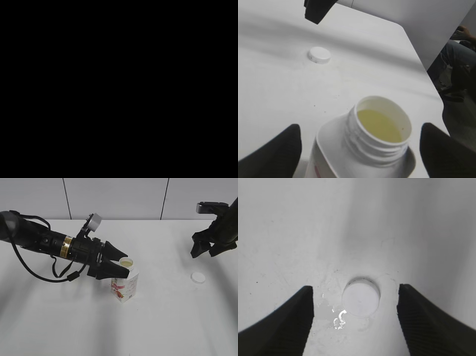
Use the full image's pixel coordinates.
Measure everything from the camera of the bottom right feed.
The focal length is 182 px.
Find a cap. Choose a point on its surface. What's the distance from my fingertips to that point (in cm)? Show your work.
Where the fingertips would meet: at (356, 298), depth ≈ 12.1 cm
Cap: at (360, 299), depth ≈ 17.9 cm
Ahead = object depth - fingertip depth = 17.9 - 12.1 = 5.8 cm
Right of the fingertips ≈ 0.4 cm
Down from the fingertips ≈ 1.3 cm
Straight-line distance = √(ahead² + right² + down²) = √(5.8² + 0.4² + 1.3²) = 6.0 cm
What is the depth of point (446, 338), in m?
0.065
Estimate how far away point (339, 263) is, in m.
0.191
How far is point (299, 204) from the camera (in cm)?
18.4
